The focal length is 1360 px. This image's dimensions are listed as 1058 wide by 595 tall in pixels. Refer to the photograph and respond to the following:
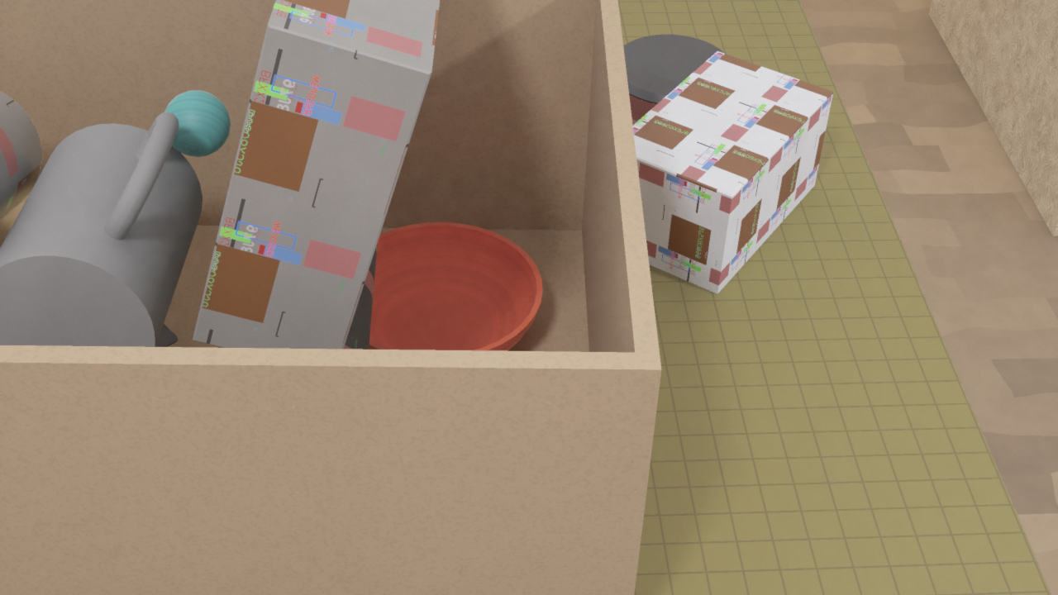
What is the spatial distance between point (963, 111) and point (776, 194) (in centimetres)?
137.3

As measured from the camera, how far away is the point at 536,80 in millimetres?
739

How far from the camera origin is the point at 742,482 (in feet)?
2.181

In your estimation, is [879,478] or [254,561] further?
[879,478]

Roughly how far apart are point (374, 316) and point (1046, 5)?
139.2 centimetres

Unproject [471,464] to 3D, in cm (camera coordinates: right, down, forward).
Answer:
(-2.1, 6.2, 50.9)

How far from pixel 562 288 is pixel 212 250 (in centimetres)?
20.3

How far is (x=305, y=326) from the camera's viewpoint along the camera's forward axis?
552 millimetres

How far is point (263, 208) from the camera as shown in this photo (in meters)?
0.519

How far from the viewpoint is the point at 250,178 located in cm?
51.1

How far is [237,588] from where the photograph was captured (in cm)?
55.8

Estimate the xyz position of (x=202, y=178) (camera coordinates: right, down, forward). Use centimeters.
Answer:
(-18.7, -6.8, 78.0)

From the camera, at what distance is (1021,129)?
1907mm

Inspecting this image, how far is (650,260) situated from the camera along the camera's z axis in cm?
78.5

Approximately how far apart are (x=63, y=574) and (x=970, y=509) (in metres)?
0.414

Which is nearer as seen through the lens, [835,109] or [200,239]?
[200,239]

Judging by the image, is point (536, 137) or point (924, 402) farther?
point (536, 137)
